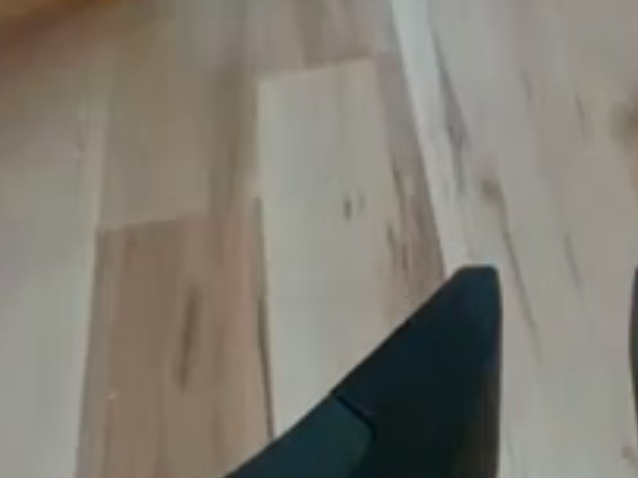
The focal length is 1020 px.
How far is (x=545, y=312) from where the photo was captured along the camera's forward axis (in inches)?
9.45

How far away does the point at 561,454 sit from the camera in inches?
8.58

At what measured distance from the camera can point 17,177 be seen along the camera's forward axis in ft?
0.985

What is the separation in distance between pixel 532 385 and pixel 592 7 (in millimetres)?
132

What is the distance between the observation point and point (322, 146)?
0.287 metres

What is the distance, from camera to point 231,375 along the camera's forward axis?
0.247m

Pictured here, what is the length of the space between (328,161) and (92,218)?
6.4cm

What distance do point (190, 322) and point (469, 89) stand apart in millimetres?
102

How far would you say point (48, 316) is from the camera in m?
0.268

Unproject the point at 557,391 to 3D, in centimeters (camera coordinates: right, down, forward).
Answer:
(5.4, 3.4, 22.7)

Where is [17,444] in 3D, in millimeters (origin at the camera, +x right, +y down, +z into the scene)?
(-66, 45, 247)

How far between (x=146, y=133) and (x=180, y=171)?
2.1cm

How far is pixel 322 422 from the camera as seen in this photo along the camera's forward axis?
0.235ft

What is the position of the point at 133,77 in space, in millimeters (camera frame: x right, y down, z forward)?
(-55, -50, 319)

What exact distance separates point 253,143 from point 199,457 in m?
0.094

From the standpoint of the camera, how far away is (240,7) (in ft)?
1.087

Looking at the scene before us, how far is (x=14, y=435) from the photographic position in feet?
0.817
